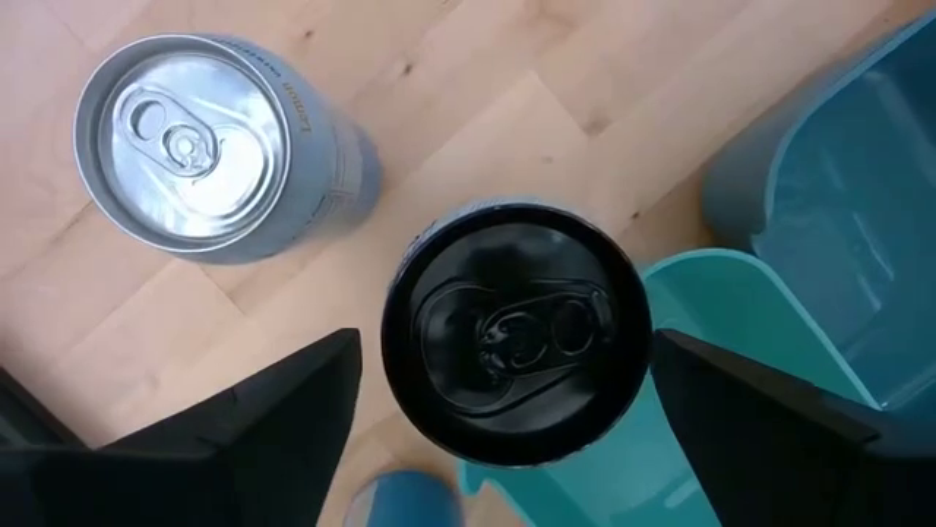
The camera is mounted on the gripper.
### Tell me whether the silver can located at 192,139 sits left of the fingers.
Yes

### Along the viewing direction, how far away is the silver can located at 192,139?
4.8 inches.

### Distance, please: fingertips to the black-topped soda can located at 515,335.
Approximately 0.5 inches.

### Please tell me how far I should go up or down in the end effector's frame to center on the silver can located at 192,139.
Should be 1.8 inches up.

